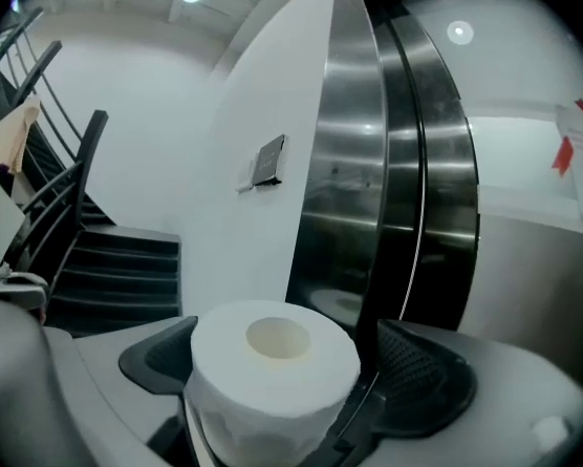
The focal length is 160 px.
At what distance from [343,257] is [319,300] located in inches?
1.62

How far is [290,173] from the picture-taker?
249 millimetres

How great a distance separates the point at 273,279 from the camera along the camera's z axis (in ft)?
0.801

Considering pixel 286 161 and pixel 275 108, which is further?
pixel 275 108

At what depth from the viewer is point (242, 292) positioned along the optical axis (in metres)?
0.314

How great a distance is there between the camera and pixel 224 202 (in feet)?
1.566

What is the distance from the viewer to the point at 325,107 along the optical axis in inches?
5.73

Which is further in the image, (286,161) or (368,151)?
(286,161)

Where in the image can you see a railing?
(56,182)

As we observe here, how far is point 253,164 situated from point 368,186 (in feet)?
0.992

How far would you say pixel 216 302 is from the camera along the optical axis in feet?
1.442

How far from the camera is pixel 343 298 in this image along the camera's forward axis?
4.25 inches

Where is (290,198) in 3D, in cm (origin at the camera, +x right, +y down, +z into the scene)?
(-0.1, -5.3, 24.1)

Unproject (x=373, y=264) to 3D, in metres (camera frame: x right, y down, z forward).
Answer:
(0.056, 0.021, 0.100)

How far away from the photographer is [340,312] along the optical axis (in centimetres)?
10.8

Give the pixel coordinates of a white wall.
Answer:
(209, 188)

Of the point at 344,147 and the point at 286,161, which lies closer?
the point at 344,147

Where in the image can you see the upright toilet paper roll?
(272, 383)

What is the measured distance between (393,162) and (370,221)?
0.050 metres

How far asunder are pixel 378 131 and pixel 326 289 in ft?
0.425

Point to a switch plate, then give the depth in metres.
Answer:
[267,164], 0.285 metres
